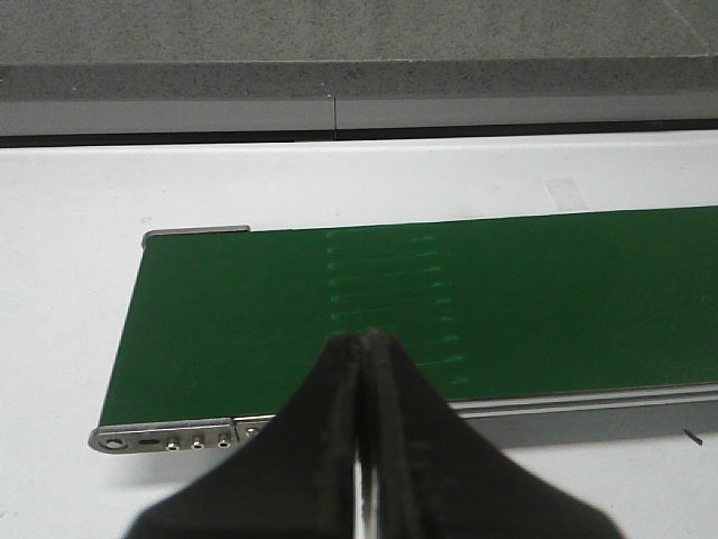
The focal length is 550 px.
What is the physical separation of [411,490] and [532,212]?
49.6 centimetres

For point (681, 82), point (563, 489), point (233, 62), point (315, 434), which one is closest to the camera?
point (315, 434)

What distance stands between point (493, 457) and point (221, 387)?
28.0 centimetres

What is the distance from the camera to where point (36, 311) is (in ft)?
1.46

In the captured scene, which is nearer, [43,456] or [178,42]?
[43,456]

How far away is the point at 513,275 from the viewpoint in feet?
1.27

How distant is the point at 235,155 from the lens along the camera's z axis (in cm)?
58.6

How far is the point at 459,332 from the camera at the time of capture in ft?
1.16

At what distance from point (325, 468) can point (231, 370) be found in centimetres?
28.1

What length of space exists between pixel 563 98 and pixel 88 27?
1.640 ft

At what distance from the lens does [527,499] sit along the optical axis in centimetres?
6.2

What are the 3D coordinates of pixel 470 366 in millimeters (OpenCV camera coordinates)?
(68, 75, 338)

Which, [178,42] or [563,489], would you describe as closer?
[563,489]

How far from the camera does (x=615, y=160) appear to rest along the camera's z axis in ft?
1.92

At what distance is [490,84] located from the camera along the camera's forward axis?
0.56 m

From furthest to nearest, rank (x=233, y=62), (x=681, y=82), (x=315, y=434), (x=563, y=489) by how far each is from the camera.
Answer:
(x=681, y=82) > (x=233, y=62) > (x=563, y=489) > (x=315, y=434)

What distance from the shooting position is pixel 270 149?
594mm

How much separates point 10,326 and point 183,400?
208mm

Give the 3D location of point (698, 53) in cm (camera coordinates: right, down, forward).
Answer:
(33.3, -18.8, 54.5)

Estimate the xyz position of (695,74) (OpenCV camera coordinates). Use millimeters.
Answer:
(337, -171, 558)

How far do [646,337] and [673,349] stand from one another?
1.6cm

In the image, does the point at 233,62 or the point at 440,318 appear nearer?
the point at 440,318

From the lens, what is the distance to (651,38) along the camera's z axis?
0.57 m
